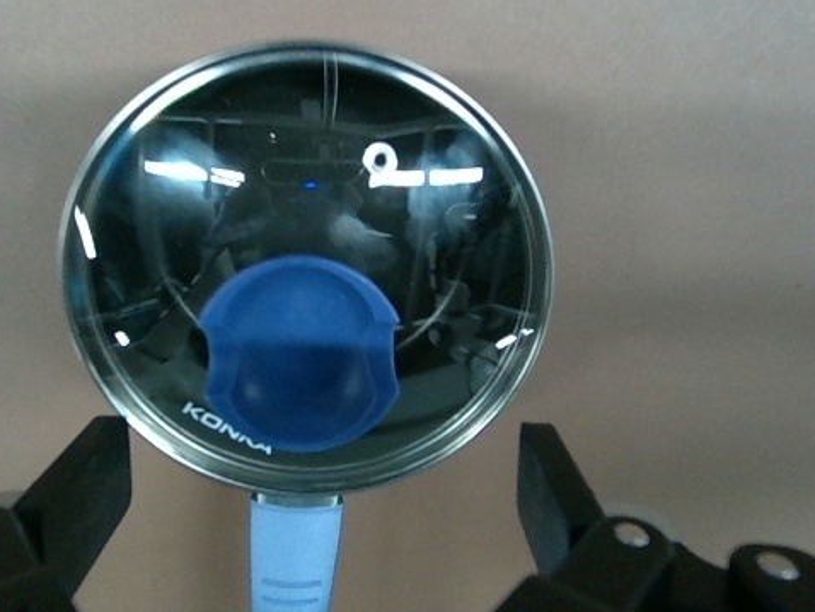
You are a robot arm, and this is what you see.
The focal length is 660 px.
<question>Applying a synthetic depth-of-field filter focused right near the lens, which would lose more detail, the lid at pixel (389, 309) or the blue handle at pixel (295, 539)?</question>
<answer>the blue handle</answer>
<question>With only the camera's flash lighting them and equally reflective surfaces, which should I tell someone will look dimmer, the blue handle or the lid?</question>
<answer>the blue handle</answer>
